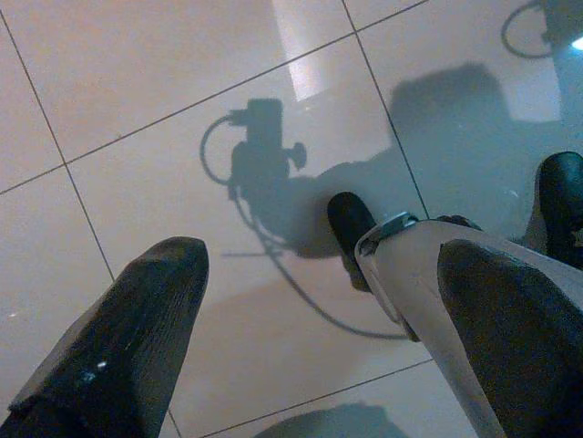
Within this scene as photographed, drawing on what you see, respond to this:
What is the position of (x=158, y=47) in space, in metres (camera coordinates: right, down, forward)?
(-0.221, -0.284, 0.609)

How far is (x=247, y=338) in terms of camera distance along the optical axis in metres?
0.657

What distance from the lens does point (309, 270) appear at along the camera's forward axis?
0.634 meters

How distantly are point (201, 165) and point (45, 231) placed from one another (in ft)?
1.011

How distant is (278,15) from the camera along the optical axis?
1.935 feet

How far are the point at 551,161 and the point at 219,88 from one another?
55.2cm

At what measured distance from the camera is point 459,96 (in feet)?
1.913

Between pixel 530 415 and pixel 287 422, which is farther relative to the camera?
pixel 287 422

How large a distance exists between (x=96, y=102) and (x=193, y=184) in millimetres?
215

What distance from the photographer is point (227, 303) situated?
25.70 inches

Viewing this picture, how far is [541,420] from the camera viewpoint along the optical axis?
0.064 meters

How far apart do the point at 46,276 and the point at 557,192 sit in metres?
0.884

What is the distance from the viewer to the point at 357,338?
640 millimetres

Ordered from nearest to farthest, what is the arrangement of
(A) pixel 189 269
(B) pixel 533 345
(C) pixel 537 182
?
(B) pixel 533 345 → (A) pixel 189 269 → (C) pixel 537 182

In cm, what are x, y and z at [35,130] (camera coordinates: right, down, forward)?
(-44.4, -15.4, 63.8)

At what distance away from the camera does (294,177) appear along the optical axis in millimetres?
615

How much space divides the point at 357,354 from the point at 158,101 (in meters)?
0.546

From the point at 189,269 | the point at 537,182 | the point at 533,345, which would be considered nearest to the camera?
the point at 533,345

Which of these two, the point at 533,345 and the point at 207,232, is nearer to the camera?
the point at 533,345

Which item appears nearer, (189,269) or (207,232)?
(189,269)

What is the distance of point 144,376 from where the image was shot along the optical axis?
65mm

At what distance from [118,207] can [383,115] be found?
1.564ft

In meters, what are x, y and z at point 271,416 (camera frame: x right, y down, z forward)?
(-0.039, 0.355, 0.672)
